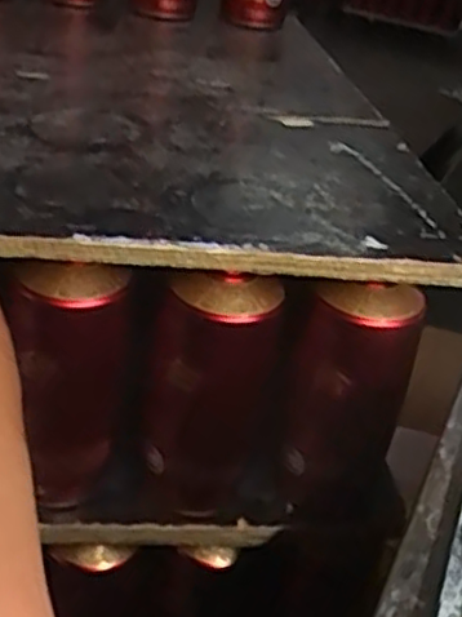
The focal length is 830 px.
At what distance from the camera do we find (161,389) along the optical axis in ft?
1.821

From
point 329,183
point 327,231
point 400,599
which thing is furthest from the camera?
point 329,183

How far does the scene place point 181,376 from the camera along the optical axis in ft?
1.801

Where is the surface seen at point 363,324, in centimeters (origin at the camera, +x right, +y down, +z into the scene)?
(8.4, 1.0, 53.6)

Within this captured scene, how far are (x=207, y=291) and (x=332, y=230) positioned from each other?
0.279ft

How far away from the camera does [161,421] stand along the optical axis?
563mm

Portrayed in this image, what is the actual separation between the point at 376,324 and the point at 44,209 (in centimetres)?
22.0

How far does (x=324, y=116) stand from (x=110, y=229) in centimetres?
27.6

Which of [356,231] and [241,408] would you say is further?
[241,408]

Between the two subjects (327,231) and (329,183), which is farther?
(329,183)

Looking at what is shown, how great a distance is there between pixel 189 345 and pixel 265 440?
9.4 cm

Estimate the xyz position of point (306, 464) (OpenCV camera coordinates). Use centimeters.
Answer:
(5.2, 10.7, 59.9)

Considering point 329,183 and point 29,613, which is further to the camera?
point 329,183

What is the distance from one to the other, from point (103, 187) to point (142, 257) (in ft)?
0.235

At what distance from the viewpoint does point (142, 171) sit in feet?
1.785

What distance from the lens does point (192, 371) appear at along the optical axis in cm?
54.7

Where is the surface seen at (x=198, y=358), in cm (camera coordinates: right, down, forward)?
(-2.1, 3.1, 54.3)

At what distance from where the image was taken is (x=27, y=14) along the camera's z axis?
0.882 metres

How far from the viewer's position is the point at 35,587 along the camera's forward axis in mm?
268

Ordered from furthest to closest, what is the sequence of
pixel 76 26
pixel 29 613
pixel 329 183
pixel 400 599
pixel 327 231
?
pixel 76 26 > pixel 329 183 > pixel 327 231 > pixel 400 599 > pixel 29 613

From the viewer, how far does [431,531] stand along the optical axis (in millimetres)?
425

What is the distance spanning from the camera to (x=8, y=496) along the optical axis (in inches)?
11.62

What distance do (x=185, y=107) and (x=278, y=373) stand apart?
0.245m
